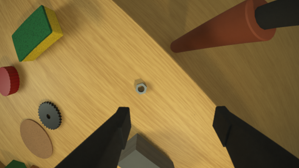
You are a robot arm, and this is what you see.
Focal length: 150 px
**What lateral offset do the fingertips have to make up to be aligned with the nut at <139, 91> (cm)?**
4.2 centimetres left

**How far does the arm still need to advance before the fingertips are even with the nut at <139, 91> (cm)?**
11.3 centimetres

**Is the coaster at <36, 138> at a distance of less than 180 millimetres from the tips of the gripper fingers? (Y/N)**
N

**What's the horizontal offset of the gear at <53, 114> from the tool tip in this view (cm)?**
20.5 centimetres left

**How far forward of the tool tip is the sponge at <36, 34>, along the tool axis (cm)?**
7.8 centimetres

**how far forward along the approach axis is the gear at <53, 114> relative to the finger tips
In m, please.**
0.089 metres

